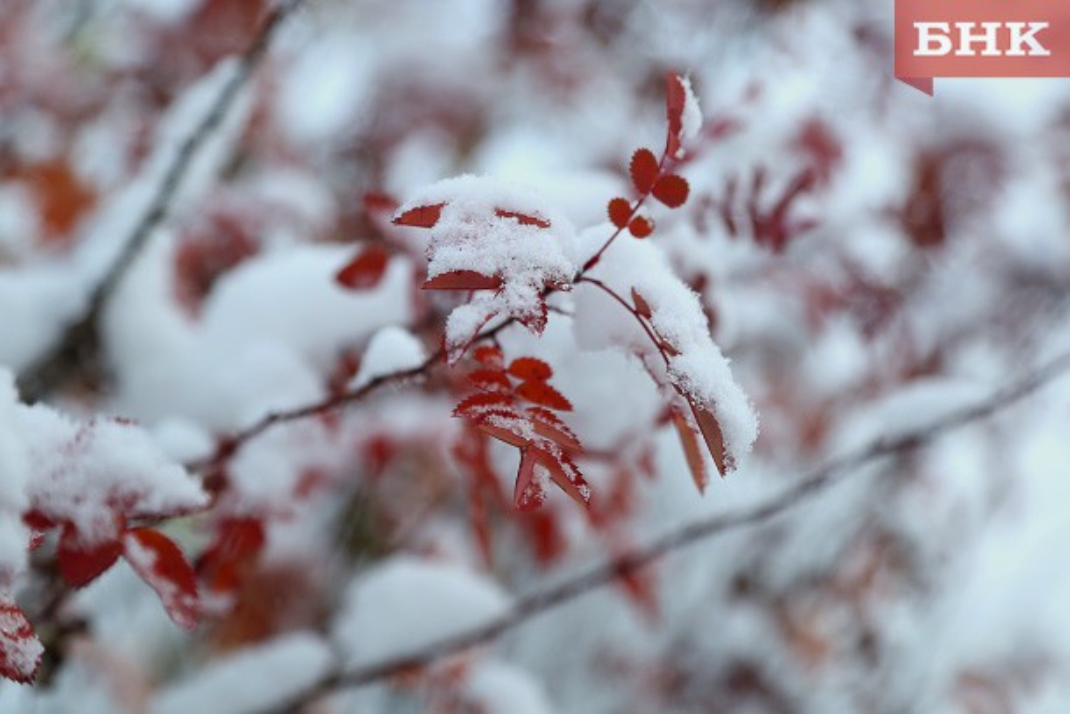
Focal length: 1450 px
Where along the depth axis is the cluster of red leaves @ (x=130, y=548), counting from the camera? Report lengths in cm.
Somewhere near 33.1 cm.

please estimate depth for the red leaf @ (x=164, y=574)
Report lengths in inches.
The red leaf @ (x=164, y=574) sits about 13.0 in away.

